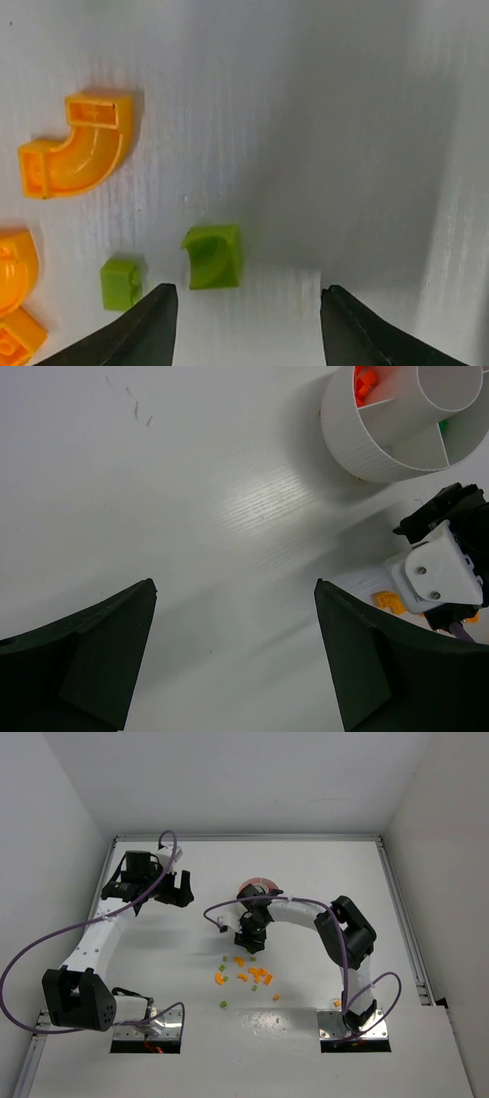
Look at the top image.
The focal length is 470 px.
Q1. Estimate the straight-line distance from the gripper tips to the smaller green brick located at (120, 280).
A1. About 42 mm.

